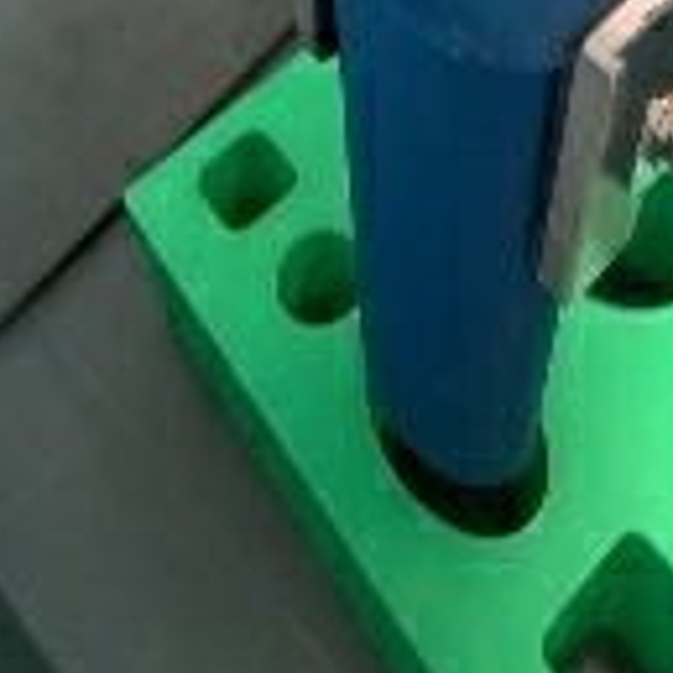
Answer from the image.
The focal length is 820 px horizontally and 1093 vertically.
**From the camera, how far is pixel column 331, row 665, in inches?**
roughly 9.5 in

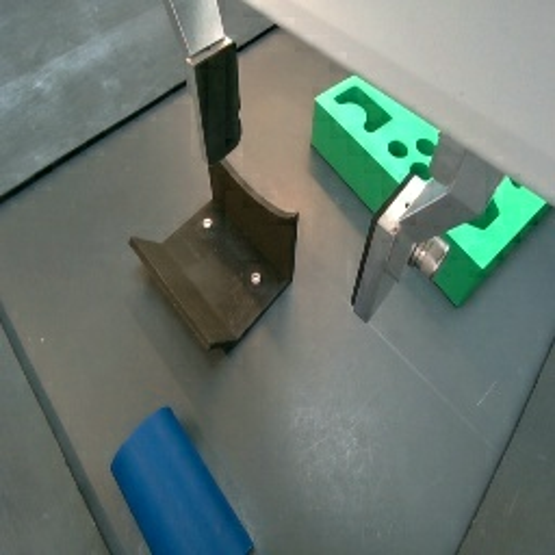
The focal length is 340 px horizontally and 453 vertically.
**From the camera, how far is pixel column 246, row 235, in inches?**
roughly 14.2 in

